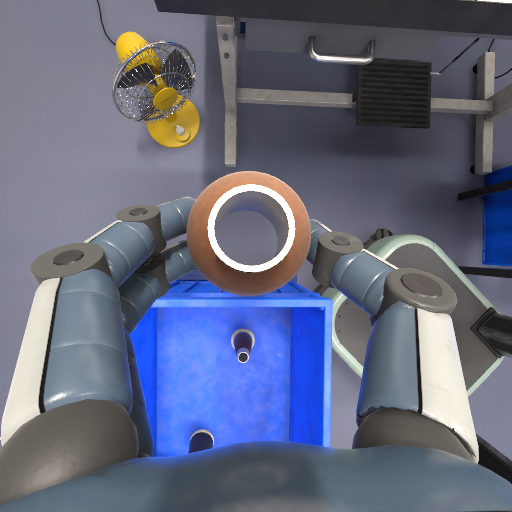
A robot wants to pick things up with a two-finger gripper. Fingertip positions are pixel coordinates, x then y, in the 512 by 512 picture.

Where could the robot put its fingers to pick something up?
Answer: [[228, 348], [258, 347]]

